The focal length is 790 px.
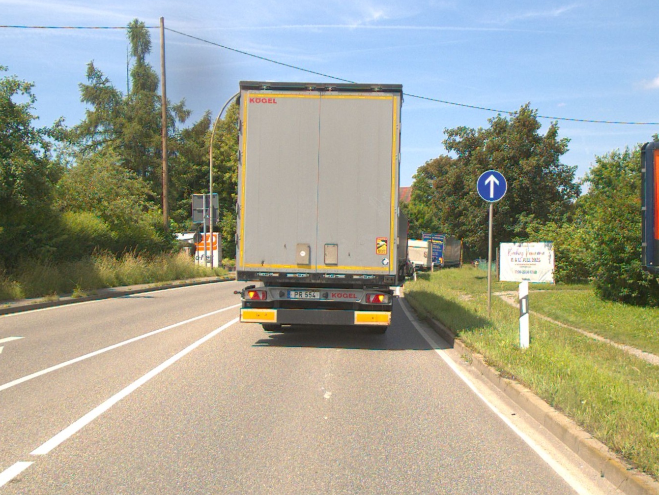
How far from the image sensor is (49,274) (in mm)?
23215

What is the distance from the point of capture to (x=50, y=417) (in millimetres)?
7232

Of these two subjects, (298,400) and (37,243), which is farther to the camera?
(37,243)

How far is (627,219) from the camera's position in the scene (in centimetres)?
2360

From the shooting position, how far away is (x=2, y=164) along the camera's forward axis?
70.2 feet

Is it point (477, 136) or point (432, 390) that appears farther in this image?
point (477, 136)

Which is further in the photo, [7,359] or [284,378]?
[7,359]

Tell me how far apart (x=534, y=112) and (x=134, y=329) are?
31468 millimetres

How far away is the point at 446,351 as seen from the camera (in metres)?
12.4

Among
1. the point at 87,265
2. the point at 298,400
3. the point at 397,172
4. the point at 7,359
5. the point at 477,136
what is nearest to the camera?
the point at 298,400

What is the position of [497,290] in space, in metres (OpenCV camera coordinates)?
(7.24, 1.74, 34.06)

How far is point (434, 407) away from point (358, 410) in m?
0.78

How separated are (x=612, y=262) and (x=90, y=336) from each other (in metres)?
16.7

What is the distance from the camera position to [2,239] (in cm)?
2182

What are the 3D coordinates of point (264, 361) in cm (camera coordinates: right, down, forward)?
(-89, 149, 1087)

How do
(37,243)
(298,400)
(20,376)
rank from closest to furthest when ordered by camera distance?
1. (298,400)
2. (20,376)
3. (37,243)

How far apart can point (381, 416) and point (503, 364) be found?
9.25 ft

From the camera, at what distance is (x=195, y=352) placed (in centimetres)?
1171

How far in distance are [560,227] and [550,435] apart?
37813 millimetres

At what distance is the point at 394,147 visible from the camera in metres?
12.0

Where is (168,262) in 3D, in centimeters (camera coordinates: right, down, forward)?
(-723, 65, 3566)

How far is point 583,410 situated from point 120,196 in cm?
2724

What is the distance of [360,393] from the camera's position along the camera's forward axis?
8.57 metres
